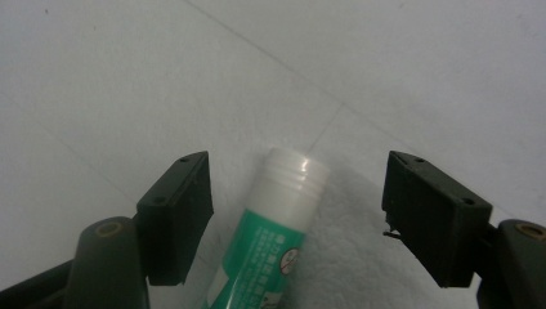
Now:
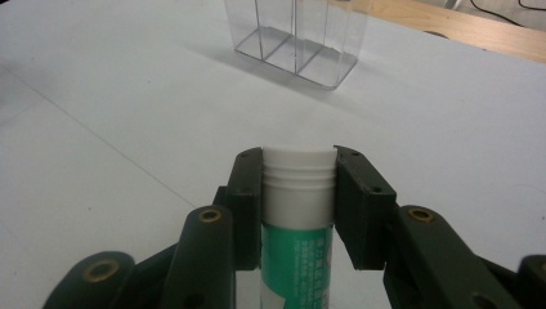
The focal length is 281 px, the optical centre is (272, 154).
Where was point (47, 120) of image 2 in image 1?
out of view
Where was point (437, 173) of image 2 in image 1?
out of view
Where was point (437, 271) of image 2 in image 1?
on the gripper
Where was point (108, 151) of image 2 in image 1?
out of view
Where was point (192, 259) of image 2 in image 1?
on the gripper
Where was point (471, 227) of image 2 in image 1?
out of view
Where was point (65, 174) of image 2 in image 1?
out of view
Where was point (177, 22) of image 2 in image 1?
out of view
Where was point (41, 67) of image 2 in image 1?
out of view
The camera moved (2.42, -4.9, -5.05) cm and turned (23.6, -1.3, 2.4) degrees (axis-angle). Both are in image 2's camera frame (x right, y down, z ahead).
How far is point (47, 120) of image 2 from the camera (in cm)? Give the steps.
Same point in image 1: out of view, so can't triangulate
Depth by eye ≈ 27.0 cm
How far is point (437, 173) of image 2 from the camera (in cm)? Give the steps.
Same point in image 1: out of view, so can't triangulate
Depth by eye ≈ 21.4 cm
